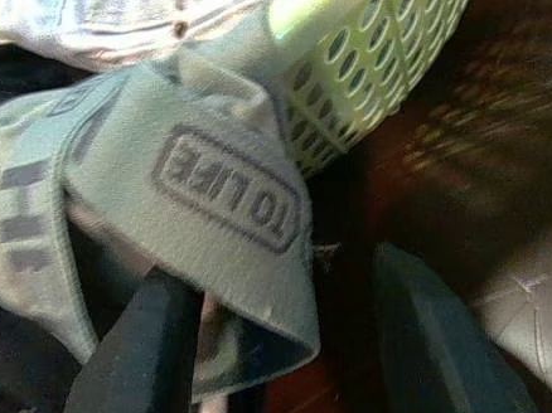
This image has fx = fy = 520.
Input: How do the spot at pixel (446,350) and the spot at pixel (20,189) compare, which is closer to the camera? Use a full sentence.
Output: Of the spot at pixel (446,350) and the spot at pixel (20,189), the one in front from the camera's view is the spot at pixel (446,350).
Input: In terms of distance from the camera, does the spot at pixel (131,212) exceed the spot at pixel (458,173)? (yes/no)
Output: No.
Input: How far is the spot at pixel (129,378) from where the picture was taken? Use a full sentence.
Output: The distance from the camera to the spot at pixel (129,378) is 0.066m.
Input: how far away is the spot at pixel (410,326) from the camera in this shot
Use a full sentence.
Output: The range from the camera to the spot at pixel (410,326) is 0.082m.
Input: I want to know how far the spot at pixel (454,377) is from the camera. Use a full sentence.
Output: The depth at the spot at pixel (454,377) is 0.070m.
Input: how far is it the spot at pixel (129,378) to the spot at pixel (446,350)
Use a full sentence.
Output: The straight-line distance between the spot at pixel (129,378) and the spot at pixel (446,350) is 0.044m.
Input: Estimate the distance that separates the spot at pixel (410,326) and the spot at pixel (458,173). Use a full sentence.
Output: The 3D distance between the spot at pixel (410,326) and the spot at pixel (458,173) comes to 0.095m.
